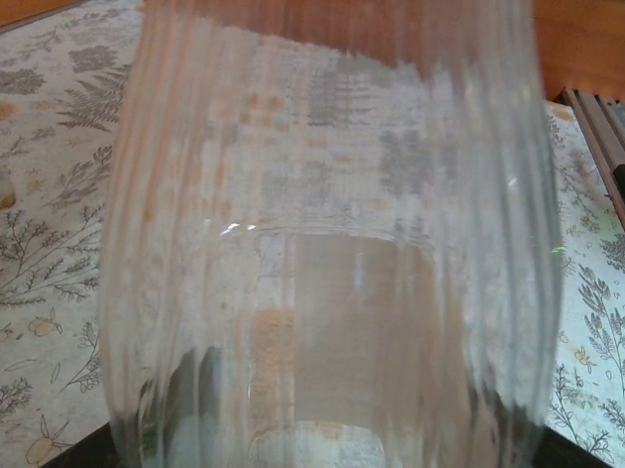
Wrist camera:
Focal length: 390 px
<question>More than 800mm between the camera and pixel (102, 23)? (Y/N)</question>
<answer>N</answer>
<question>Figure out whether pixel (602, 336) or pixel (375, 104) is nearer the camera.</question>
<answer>pixel (602, 336)</answer>
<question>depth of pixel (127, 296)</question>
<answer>218mm</answer>
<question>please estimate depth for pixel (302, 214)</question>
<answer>254mm</answer>
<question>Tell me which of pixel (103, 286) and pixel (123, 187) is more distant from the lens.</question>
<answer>pixel (123, 187)</answer>
